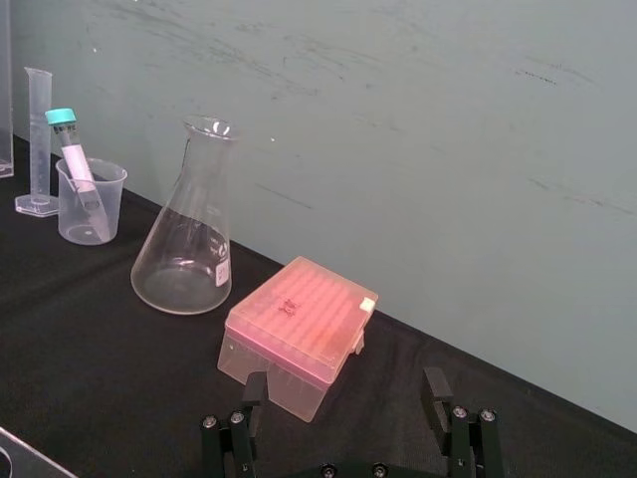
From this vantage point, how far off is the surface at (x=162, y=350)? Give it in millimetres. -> 288mm.
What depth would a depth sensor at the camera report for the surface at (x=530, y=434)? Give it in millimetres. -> 334mm.
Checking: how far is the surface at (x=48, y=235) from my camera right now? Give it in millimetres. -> 358mm.
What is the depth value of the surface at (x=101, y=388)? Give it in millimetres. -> 246mm.
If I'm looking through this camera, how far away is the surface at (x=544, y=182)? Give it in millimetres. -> 553mm.
